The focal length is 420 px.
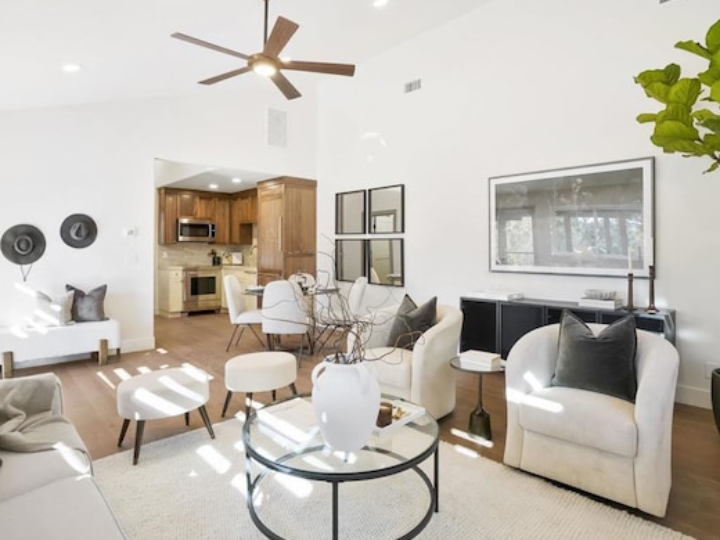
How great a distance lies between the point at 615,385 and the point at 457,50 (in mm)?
4093

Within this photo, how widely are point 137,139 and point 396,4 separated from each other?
336 centimetres

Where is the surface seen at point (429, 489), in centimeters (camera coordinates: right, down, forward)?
(34, 107, 208)

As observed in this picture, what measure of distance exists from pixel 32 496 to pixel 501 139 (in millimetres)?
4618

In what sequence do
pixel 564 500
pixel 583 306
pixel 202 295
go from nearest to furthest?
pixel 564 500
pixel 583 306
pixel 202 295

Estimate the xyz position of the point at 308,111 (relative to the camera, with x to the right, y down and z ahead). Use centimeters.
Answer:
(-84, -255, 672)

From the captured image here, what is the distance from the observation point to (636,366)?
2331 mm

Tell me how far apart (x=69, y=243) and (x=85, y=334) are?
1.06m

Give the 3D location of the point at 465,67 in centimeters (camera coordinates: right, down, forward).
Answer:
(120, -231, 482)

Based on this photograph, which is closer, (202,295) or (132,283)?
(132,283)

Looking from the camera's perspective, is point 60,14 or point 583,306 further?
point 583,306

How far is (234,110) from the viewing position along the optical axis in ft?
19.1

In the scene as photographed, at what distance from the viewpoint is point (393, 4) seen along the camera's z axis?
14.1ft

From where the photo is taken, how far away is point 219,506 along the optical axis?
207 cm

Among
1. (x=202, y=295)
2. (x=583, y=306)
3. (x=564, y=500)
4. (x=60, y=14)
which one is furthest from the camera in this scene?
(x=202, y=295)

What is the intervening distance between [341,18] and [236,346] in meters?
3.99

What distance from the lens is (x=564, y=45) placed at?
4048 millimetres

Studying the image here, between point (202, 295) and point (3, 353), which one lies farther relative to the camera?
point (202, 295)

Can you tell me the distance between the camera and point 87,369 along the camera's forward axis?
14.6 feet

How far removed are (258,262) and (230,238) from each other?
216cm

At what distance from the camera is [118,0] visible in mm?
2680

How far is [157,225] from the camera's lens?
27.0 feet

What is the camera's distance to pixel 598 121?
3.87 m
